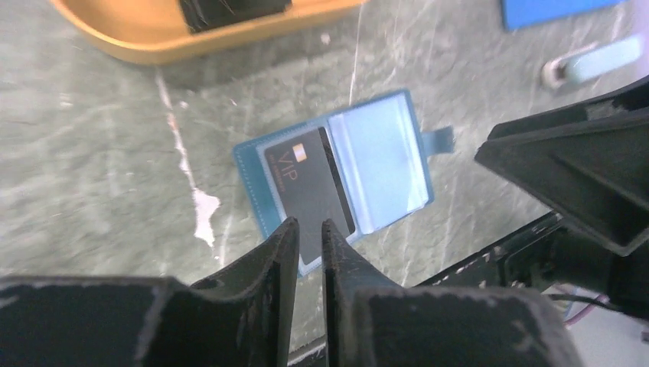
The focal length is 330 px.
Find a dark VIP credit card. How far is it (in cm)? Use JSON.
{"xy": [301, 160], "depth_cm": 22.5}
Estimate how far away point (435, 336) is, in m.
0.030
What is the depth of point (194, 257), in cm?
21.4
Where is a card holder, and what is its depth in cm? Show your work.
Pixel: (337, 168)
Endpoints: (331, 113), (375, 231)
Apparent span = √((375 − 331)² + (231 − 113)²) = 126 px
Physical span ≈ 9.9 cm
Depth = focal length × physical span / apparent span = 330 × 9.9 / 126 = 25.9 cm
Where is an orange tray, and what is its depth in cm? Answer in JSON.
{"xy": [136, 28], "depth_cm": 18.5}
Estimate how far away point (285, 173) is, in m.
0.218
